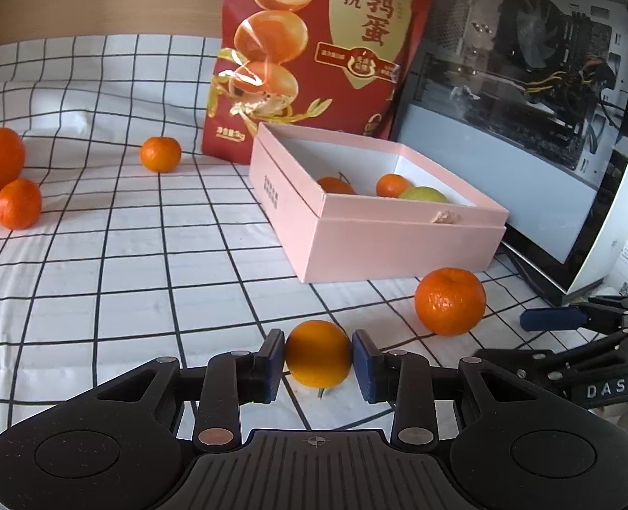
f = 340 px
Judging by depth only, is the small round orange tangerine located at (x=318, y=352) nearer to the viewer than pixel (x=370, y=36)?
yes
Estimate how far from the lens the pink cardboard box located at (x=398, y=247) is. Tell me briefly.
245mm from the camera.
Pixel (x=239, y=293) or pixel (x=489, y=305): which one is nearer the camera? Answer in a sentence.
Pixel (x=239, y=293) is nearer the lens.
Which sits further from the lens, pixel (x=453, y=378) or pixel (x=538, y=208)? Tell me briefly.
Looks like pixel (x=538, y=208).
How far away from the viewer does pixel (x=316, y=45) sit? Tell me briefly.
347mm from the camera.
